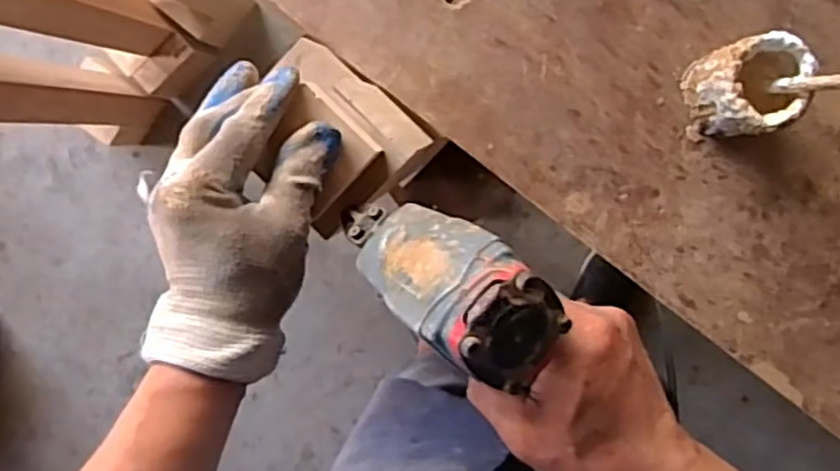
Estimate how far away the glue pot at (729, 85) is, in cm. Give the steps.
Edges: (682, 72), (817, 72)
True span ≈ 9.8 cm
Span in pixels = 817 - 682 = 135 px
Focal length ≈ 720 px
Distance from the camera = focal length * true span / span in pixels = 720 * 9.8 / 135 = 52.3 cm
